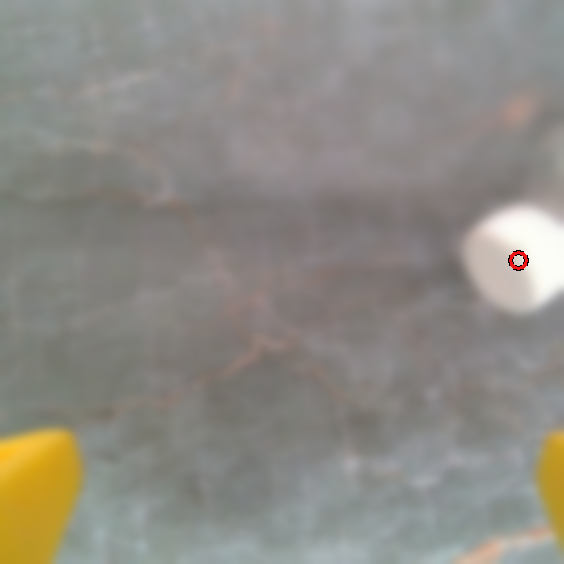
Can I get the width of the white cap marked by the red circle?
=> It's about 3.3 cm across.
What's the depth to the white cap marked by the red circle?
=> Roughly 13.5 cm from the viewpoint.
